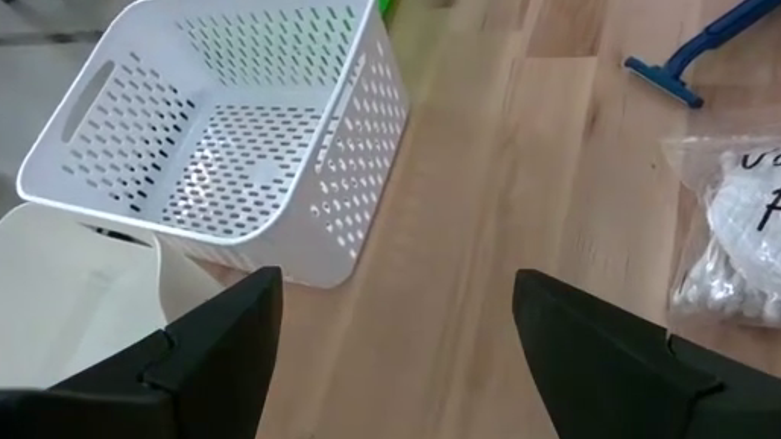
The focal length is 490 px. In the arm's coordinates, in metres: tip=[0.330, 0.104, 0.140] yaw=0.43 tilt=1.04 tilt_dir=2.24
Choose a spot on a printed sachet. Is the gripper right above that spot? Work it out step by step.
Printed sachet: at (772, 233)
Going straight down, the gripper lands at: (494, 428)
Gap right in the picture ≈ 0.107 m
Gap up in the picture ≈ 0.044 m
Picture right, in the arm's axes = (cos(yaw), sin(yaw)) = (cos(0.43), sin(0.43)) = (0.909, 0.417)
Picture up, in the arm's axes = (-sin(yaw), cos(yaw)) = (-0.417, 0.909)
Move = gap right * picture right + gap up * picture up = 0.107 * (0.909, 0.417) + 0.044 * (-0.417, 0.909) = (0.079, 0.085) m
New position = tip + move = (0.330, 0.104) + (0.079, 0.085) = (0.409, 0.189) m
Length of the move = sqrt(0.079^2 + 0.085^2) = 0.116 m
Lined up (within 0.02 m)? 0.116 >= 0.02, so no
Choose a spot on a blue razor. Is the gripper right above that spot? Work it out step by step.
Blue razor: at (734, 28)
Going straight down, the gripper lands at: (494, 428)
Gap right in the picture ≈ 0.142 m
Gap up in the picture ≈ 0.156 m
Picture right, in the arm's axes = (cos(yaw), sin(yaw)) = (cos(0.43), sin(0.43)) = (0.909, 0.417)
Picture up, in the arm's axes = (-sin(yaw), cos(yaw)) = (-0.417, 0.909)
Move = gap right * picture right + gap up * picture up = 0.142 * (0.909, 0.417) + 0.156 * (-0.417, 0.909) = (0.064, 0.201) m
New position = tip + move = (0.330, 0.104) + (0.064, 0.201) = (0.394, 0.305) m
Length of the move = sqrt(0.064^2 + 0.201^2) = 0.211 m
Lined up (within 0.02 m)? 0.211 >= 0.02, so no
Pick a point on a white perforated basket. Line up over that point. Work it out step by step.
White perforated basket: at (225, 117)
Going straight down, the gripper lands at: (494, 428)
Gap right in the picture ≈ -0.152 m
Gap up in the picture ≈ 0.218 m
Picture right, in the arm's axes = (cos(yaw), sin(yaw)) = (cos(0.43), sin(0.43)) = (0.909, 0.417)
Picture up, in the arm's axes = (-sin(yaw), cos(yaw)) = (-0.417, 0.909)
Move = gap right * picture right + gap up * picture up = -0.152 * (0.909, 0.417) + 0.218 * (-0.417, 0.909) = (-0.229, 0.135) m
New position = tip + move = (0.330, 0.104) + (-0.229, 0.135) = (0.101, 0.239) m
Length of the move = sqrt((-0.229)^2 + 0.135^2) = 0.266 m
Already lined up (within 0.02 m)? 0.266 >= 0.02, so no
